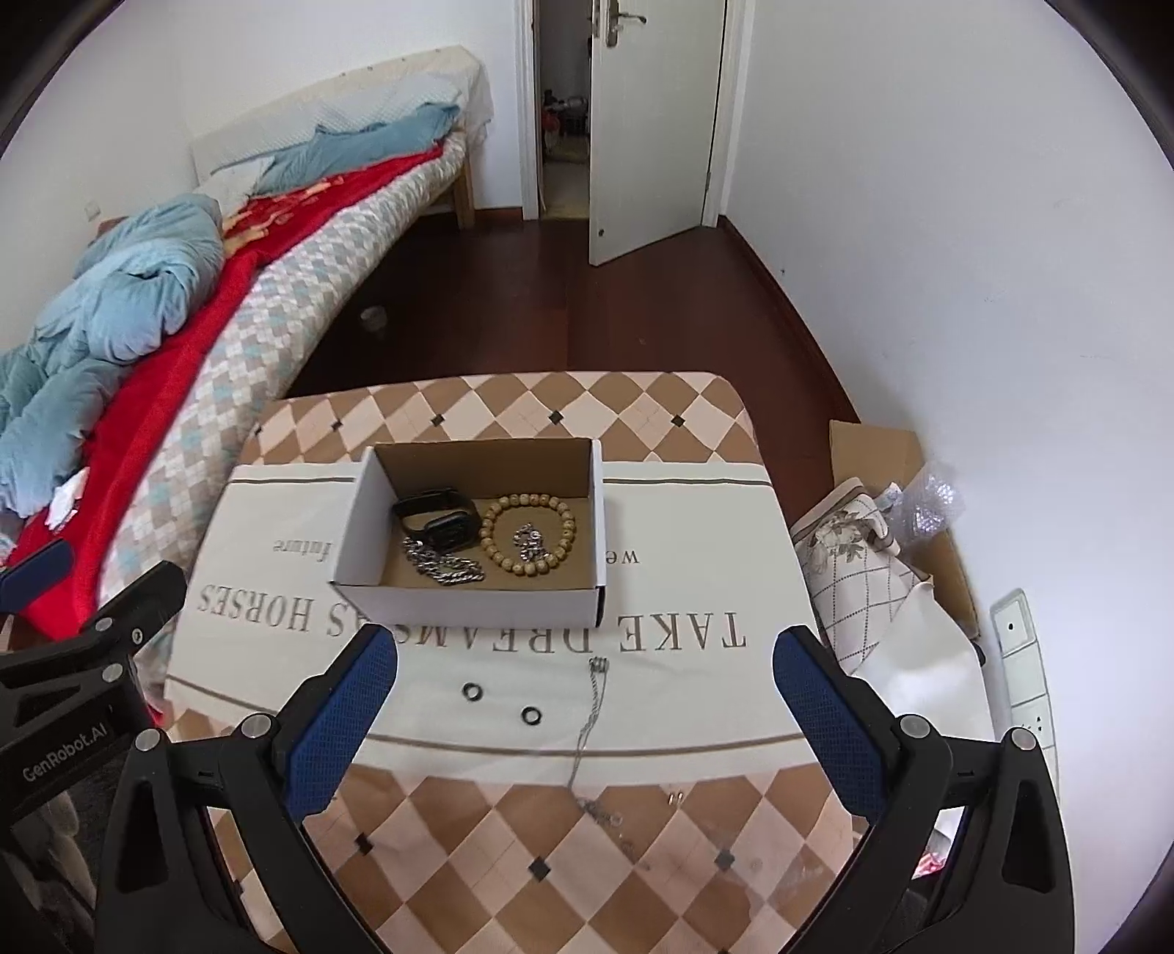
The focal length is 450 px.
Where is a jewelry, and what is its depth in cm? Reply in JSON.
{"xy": [536, 561], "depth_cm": 34.6}
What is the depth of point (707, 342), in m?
1.273
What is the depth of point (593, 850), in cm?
22.6
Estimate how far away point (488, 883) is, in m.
0.209
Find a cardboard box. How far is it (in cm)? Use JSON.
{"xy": [878, 455], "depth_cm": 71.0}
